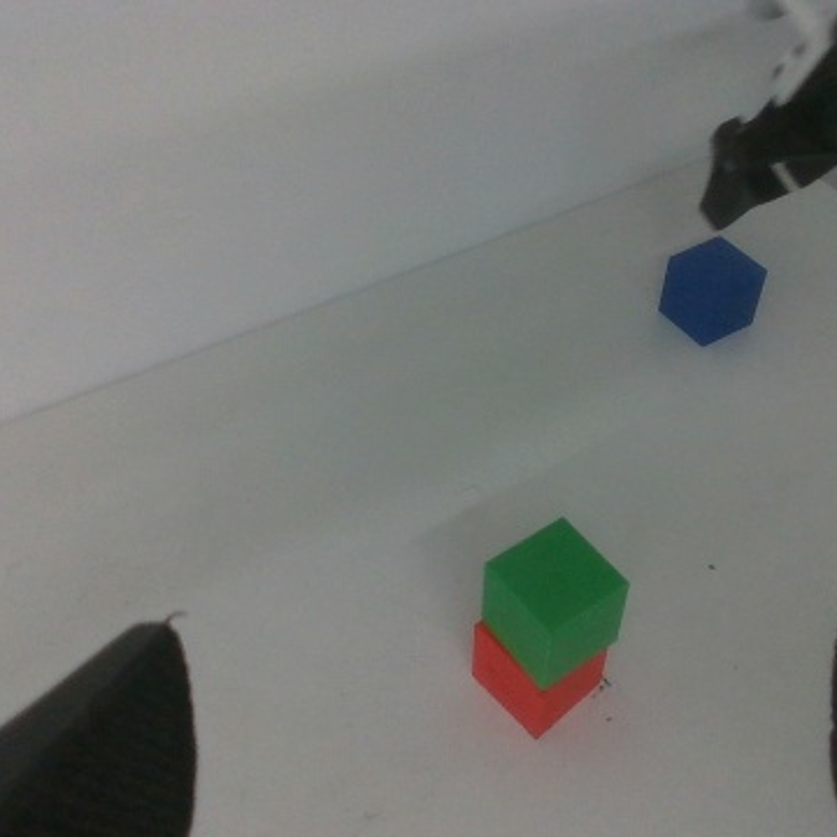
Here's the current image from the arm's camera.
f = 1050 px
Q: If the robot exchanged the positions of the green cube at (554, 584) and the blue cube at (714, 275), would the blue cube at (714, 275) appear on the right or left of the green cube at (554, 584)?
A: left
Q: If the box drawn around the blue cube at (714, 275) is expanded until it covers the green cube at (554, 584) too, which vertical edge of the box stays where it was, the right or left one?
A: right
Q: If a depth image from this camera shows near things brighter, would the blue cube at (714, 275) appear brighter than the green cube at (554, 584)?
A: no
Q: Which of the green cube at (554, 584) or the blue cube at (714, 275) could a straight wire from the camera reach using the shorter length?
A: the green cube
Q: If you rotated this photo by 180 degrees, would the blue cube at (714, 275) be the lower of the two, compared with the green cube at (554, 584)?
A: yes
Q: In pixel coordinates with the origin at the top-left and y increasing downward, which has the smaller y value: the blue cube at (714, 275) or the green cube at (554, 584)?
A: the blue cube
